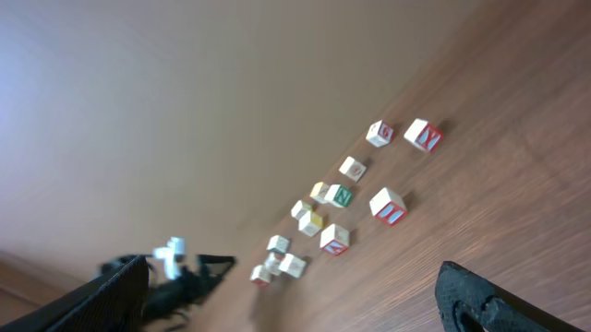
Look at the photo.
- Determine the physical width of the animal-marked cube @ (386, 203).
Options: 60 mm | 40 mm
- 40 mm
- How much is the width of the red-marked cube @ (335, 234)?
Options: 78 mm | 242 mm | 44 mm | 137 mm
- 44 mm
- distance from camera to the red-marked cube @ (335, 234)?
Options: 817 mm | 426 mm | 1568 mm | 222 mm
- 426 mm
